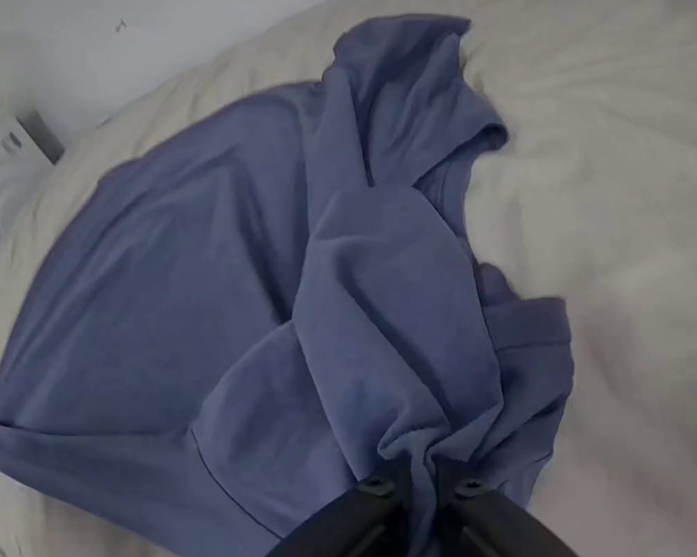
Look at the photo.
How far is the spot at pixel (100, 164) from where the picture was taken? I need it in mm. Depth: 681 mm.
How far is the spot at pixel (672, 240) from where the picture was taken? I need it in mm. Depth: 151 mm.
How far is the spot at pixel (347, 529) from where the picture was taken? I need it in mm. Depth: 72 mm.
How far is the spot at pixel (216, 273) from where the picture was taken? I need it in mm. Depth: 256 mm.
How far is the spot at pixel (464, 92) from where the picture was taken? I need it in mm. Depth: 272 mm.
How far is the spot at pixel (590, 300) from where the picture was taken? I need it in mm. Depth: 154 mm.
